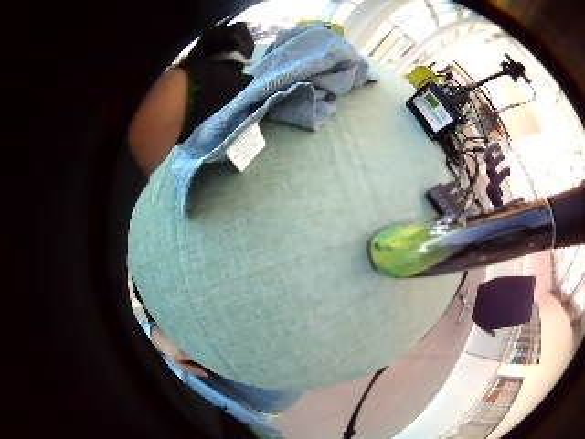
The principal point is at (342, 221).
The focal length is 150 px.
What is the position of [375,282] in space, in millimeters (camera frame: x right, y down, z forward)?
(37, 70, 159)

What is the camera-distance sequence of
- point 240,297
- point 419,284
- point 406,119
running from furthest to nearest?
point 406,119 > point 419,284 > point 240,297

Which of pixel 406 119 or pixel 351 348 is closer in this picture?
pixel 351 348

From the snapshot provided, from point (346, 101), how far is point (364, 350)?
38.1 centimetres

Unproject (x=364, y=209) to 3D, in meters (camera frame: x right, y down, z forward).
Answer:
(0.025, -0.014, 0.173)

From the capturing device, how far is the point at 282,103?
0.443 ft

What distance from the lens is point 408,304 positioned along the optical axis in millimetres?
163

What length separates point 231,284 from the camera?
0.379 ft

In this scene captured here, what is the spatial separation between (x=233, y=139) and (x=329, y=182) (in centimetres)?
11.2

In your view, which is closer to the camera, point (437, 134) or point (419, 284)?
point (419, 284)

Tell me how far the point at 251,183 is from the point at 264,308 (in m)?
0.132

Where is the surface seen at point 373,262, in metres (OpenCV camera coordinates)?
(0.031, 0.042, 0.147)

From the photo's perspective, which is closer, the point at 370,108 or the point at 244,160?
the point at 244,160

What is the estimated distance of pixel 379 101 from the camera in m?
0.245

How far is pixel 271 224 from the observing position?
14.1 centimetres

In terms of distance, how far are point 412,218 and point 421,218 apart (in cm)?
2.0

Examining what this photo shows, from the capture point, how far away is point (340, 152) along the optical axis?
183 millimetres

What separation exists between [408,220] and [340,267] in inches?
4.40

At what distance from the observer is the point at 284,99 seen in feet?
0.429

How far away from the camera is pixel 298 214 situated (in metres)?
0.151

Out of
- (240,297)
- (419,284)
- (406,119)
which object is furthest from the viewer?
(406,119)

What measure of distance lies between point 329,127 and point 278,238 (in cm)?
16.6

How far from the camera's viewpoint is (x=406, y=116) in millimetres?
260
